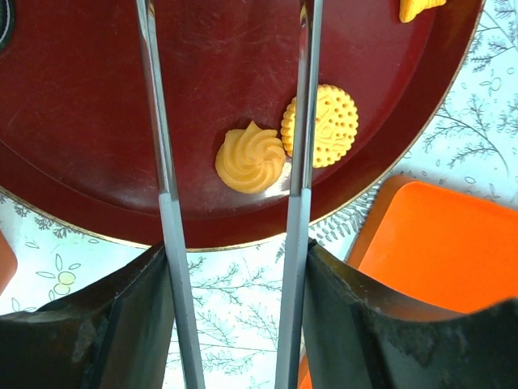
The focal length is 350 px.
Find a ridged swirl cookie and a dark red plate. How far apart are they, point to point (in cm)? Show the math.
Ridged swirl cookie: at (249, 156), depth ≈ 19.6 cm
Dark red plate: at (54, 146), depth ≈ 18.0 cm
Gap in the image plane ≈ 10.1 cm
Depth gap = 19.6 - 18.0 = 1.6 cm
Straight-line distance = sqrt(gap in the image plane^2 + depth gap^2) = sqrt(10.1^2 + 1.6^2) = 10.2 cm
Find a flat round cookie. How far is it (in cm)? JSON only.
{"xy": [333, 121], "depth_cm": 20.5}
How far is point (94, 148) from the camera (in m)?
0.186
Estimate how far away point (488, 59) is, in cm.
23.8
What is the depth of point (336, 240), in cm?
25.1
